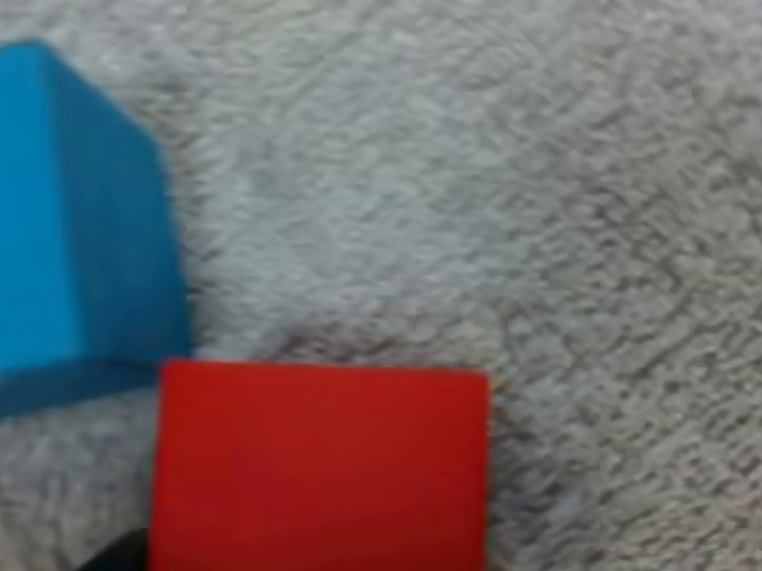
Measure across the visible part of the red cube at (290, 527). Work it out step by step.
Actual size ≈ 3.7 cm
Opposite edges: (152, 523), (483, 533)
Apparent size = sqrt((483 - 152)^2 + (533 - 523)^2) = 331 px
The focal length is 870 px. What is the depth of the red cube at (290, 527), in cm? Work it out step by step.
Depth = focal length * actual size / apparent size = 870 * 3.7 / 331 = 9.7 cm
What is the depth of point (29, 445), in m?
0.139
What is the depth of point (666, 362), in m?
0.139
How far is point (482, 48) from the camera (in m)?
0.142
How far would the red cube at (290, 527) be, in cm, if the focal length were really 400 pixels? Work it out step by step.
Depth = focal length * actual size / apparent size = 400 * 3.7 / 331 = 4.5 cm
